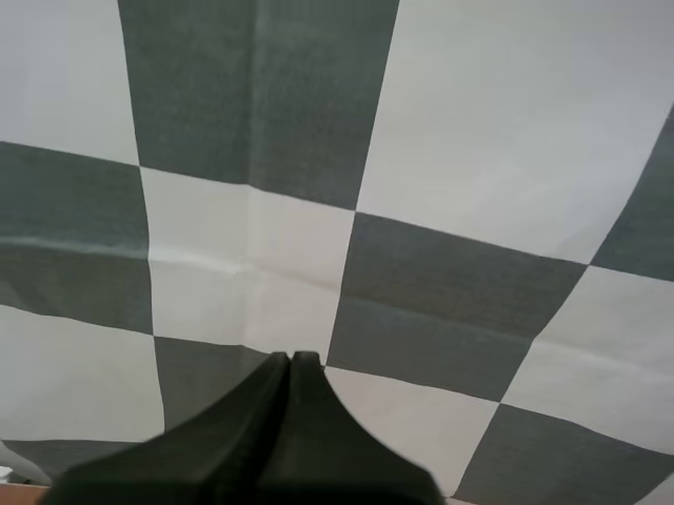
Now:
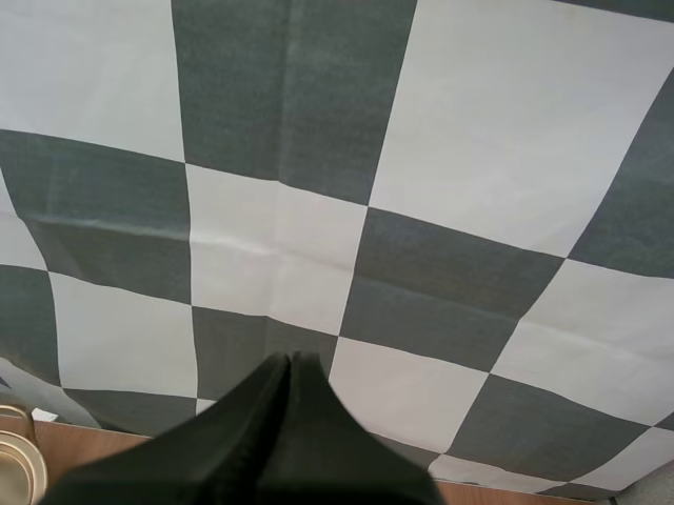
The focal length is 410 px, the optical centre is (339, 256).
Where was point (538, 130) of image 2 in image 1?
[554, 114]
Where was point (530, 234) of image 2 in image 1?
[546, 238]
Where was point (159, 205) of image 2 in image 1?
[111, 219]
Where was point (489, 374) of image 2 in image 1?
[499, 403]
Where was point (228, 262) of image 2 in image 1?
[194, 284]
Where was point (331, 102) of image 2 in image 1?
[308, 86]
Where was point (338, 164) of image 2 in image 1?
[319, 161]
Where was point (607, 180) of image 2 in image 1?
[635, 171]
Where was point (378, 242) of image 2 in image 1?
[369, 254]
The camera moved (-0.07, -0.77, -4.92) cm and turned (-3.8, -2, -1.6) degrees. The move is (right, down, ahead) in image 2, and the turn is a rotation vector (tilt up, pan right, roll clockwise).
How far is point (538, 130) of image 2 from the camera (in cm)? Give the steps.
Same point in image 1: (554, 114)
Lens distortion: small
Without the rotation = (554, 114) rotated by (3.8, 2, 1.6) degrees = (583, 86)
Disparity in x = 583 - 538 = 45 px
Pixels from centre = 583 - 339 = 244 px
Depth = (focal length * move right - pixels from centre * move ahead) / disparity = (410 * (-0.07) - 244 * (-4.92)) / 45 = (-28.7 - (-1200.48)) / 45 = 1171.78 / 45 = 26.0 cm
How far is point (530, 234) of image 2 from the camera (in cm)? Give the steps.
Same point in image 1: (546, 238)
Lens distortion: small
Without the rotation = (546, 238) rotated by (3.8, 2, 1.6) degrees = (566, 216)
Disparity in x = 566 - 530 = 36 px
Pixels from centre = 566 - 339 = 227 px
Depth = (focal length * move right - pixels from centre * move ahead) / disparity = (410 * (-0.07) - 227 * (-4.92)) / 36 = (-28.7 - (-1116.84)) / 36 = 1088.14 / 36 = 30.2 cm
